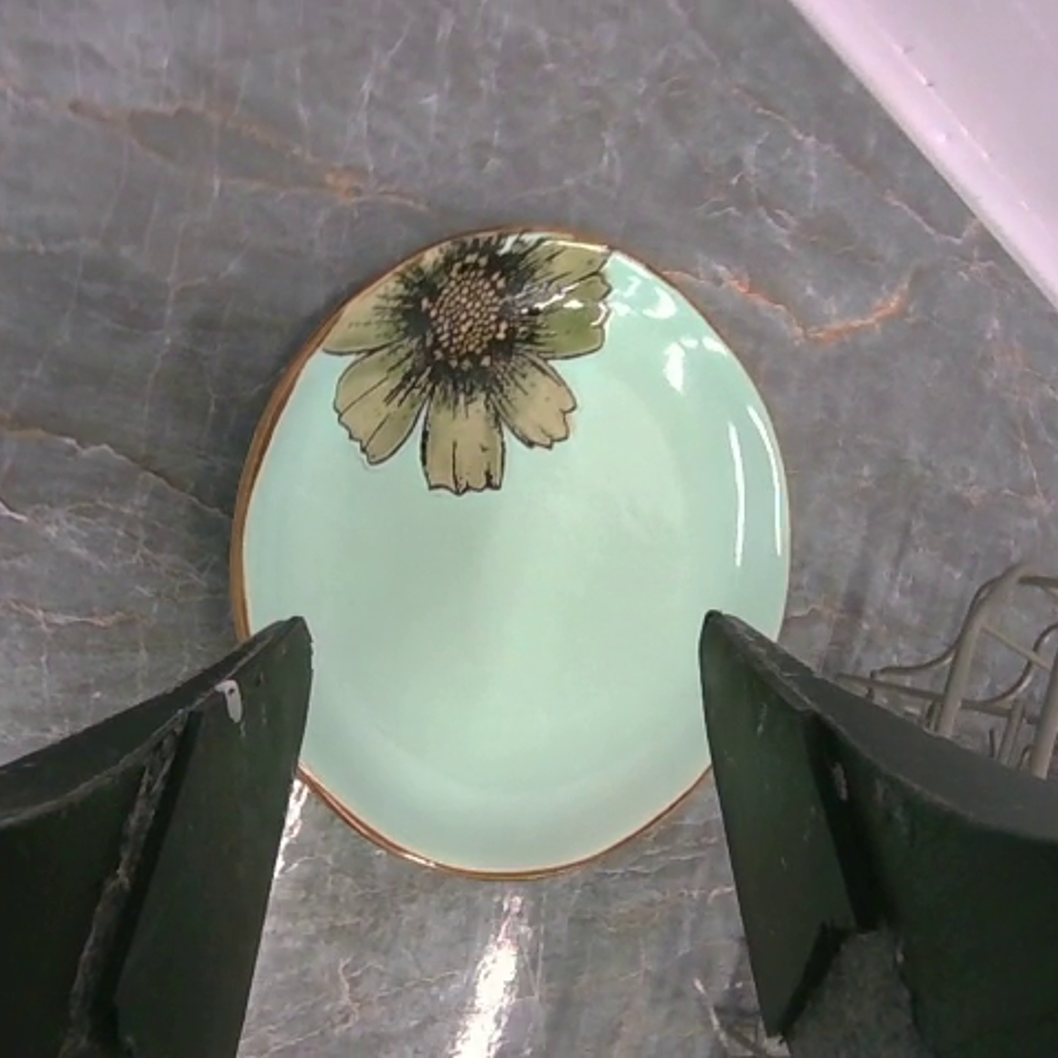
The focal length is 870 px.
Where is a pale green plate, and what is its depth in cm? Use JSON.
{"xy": [513, 478], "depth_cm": 27.3}
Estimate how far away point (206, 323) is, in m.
0.230
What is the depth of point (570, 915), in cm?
30.3
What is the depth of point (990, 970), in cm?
6.1
